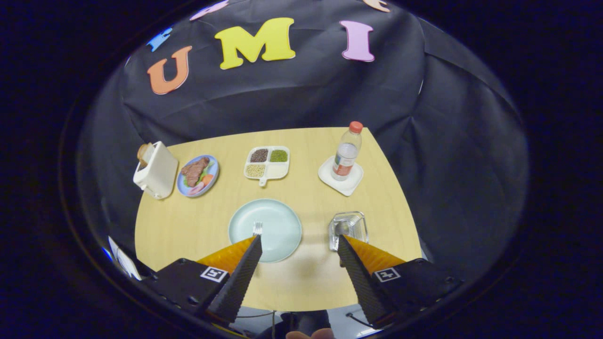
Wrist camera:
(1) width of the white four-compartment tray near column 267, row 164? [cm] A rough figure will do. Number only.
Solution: 15
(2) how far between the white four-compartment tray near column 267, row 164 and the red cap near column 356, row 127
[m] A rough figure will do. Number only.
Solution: 0.32
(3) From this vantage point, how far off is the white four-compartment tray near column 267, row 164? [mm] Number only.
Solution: 500
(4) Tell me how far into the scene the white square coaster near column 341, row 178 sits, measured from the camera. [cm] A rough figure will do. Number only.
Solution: 47
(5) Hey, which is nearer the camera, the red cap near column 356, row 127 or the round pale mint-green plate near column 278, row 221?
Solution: red cap
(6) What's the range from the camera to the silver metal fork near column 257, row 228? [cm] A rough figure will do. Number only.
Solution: 36
